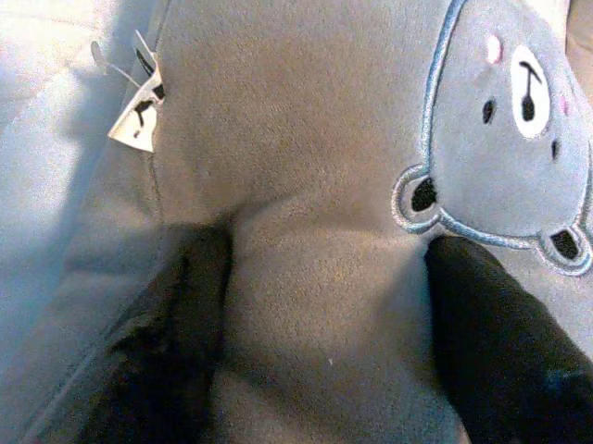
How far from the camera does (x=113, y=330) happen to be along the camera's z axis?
0.206ft

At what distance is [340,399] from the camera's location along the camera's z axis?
75mm

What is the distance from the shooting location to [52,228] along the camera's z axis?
0.10 meters

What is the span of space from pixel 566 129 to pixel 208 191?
103 millimetres

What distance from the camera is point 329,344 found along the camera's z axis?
7.7 centimetres

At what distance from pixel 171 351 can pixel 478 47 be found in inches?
4.00

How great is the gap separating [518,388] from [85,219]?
105mm

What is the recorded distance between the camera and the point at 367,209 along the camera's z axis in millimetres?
90

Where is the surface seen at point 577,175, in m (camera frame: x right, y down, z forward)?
(0.082, -0.013, 0.108)

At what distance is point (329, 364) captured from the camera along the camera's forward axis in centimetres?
7.6

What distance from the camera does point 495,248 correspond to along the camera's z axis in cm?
10.3

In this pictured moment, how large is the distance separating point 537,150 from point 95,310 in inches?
4.99

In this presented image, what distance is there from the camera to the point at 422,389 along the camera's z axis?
78mm

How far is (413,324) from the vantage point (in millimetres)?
84

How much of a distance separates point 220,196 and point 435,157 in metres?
0.06

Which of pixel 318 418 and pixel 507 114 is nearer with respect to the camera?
pixel 318 418

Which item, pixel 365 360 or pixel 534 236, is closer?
pixel 365 360

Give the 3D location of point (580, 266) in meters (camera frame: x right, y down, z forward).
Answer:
(0.081, 0.014, 0.107)

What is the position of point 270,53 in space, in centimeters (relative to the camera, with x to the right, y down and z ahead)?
(-0.6, -3.9, 8.8)

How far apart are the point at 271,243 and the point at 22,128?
2.88 inches

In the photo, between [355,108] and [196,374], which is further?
[355,108]
